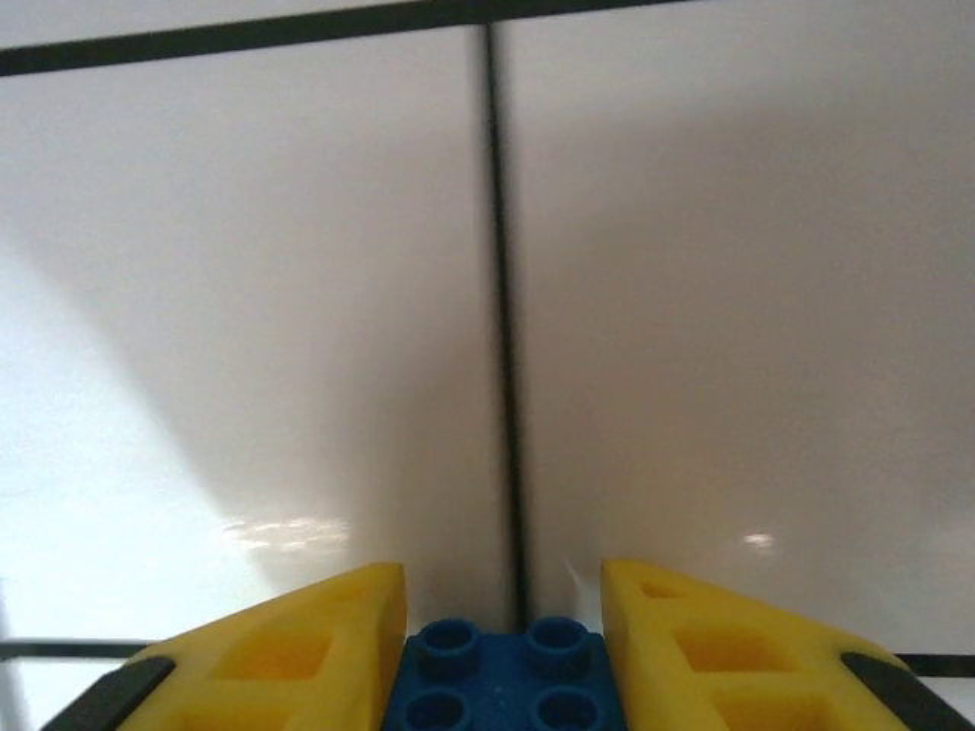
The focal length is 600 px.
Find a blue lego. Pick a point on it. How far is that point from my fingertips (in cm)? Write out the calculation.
Where the fingertips would meet: pixel (500, 593), depth ≈ 9.3 cm
Blue lego: pixel (543, 678), depth ≈ 8.2 cm
Forward = object depth - fingertip depth = 8.2 - 9.3 = -1.1 cm
Right of the fingertips ≈ 0.6 cm
Down from the fingertips ≈ 0.7 cm
Total distance = √(forward² + right² + down²) = √((-1.1)² + 0.6² + 0.7²) = 1.4 cm
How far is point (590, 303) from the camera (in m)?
0.09
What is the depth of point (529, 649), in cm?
8.3
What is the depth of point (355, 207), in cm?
8.9
